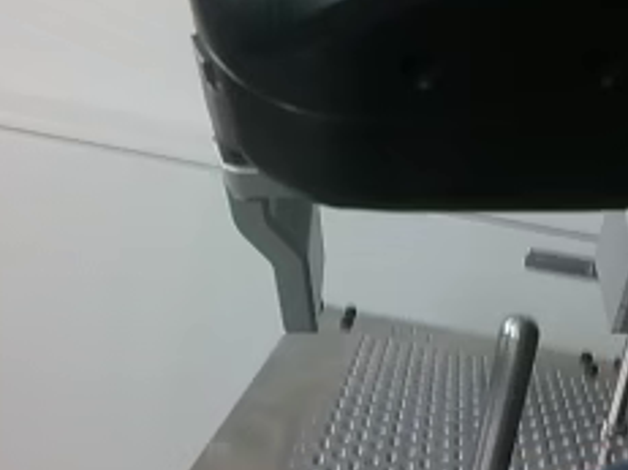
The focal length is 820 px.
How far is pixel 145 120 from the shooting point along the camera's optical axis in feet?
4.34

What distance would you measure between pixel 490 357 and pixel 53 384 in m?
0.89

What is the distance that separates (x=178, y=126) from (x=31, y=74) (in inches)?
9.29

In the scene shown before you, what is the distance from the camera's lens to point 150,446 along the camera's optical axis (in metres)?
1.35

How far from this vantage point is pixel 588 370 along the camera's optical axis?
0.67m

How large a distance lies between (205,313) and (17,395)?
34.6 cm

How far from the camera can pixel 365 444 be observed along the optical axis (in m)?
0.49

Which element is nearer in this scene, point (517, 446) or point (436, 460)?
point (436, 460)

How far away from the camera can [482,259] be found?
118.9 cm

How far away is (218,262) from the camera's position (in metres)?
1.26

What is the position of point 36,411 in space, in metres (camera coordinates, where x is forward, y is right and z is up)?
(1.373, -0.441, -0.285)

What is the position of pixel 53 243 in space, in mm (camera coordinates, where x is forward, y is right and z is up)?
(1301, -390, -14)

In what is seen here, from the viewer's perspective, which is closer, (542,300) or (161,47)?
(542,300)

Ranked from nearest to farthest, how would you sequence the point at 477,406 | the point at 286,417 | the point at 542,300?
1. the point at 286,417
2. the point at 477,406
3. the point at 542,300

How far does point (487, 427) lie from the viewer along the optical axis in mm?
239

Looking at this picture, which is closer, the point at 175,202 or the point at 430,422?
the point at 430,422

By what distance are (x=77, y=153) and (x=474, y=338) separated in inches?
30.01

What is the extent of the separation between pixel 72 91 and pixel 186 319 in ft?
1.29

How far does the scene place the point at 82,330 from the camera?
1.32m

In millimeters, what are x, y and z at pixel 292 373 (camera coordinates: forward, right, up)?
(580, -15, -97)

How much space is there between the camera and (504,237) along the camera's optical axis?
1.18m

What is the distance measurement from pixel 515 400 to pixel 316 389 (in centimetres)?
33.3

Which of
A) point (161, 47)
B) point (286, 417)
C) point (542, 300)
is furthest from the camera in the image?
point (161, 47)
